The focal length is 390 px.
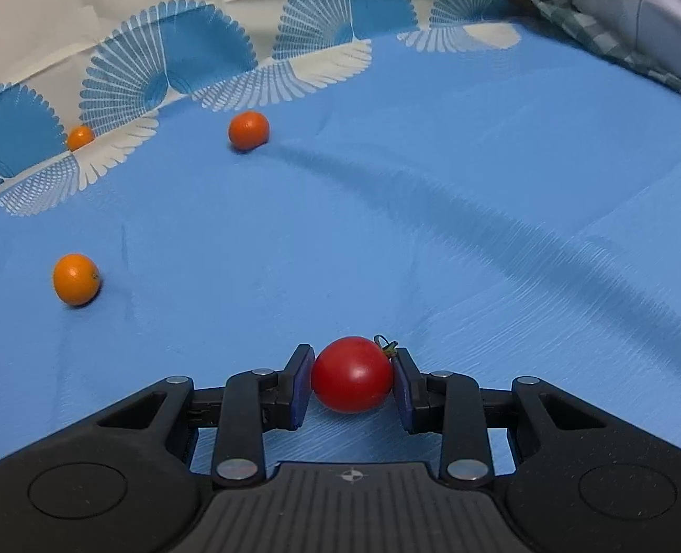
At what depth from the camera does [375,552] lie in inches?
1.60

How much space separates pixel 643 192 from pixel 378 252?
0.691 feet

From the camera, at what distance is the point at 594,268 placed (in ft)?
0.58

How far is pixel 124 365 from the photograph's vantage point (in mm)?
189

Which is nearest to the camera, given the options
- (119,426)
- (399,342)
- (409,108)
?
(119,426)

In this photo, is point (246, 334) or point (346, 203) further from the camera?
point (346, 203)

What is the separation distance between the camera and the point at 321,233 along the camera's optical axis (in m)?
0.24

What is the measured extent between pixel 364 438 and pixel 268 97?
15.31 inches

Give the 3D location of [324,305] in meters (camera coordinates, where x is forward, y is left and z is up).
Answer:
(0.198, 0.008, -0.015)

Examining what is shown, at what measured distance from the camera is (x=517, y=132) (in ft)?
0.96

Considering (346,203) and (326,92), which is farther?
(326,92)

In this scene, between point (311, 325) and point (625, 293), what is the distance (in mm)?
165

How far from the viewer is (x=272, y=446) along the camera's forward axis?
150 mm

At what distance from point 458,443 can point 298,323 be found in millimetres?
134

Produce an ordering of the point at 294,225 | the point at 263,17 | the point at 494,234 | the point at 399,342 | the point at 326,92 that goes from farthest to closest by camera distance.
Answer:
1. the point at 263,17
2. the point at 326,92
3. the point at 294,225
4. the point at 494,234
5. the point at 399,342

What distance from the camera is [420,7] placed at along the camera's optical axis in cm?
54.1

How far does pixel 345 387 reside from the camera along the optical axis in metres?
0.12

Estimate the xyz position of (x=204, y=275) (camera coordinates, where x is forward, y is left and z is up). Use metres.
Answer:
(0.227, 0.082, 0.000)

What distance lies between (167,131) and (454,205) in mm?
337

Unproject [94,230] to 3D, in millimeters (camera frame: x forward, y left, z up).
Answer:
(286, 211, 37)

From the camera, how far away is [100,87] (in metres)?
0.41

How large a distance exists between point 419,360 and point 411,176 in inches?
5.61

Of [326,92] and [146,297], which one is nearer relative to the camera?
[146,297]
